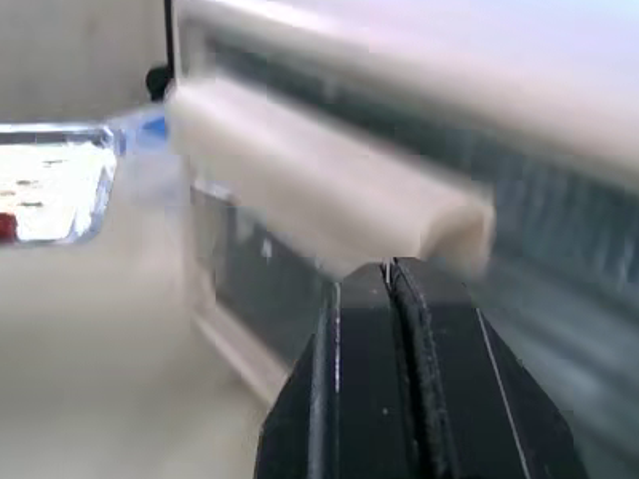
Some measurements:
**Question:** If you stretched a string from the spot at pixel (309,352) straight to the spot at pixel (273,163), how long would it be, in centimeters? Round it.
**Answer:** 14

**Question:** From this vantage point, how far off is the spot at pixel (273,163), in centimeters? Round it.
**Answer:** 21

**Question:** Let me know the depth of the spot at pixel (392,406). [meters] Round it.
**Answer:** 0.06

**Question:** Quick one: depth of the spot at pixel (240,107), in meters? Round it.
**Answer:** 0.25

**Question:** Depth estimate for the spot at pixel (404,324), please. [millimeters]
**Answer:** 75

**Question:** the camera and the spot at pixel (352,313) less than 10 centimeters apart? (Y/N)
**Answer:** Y

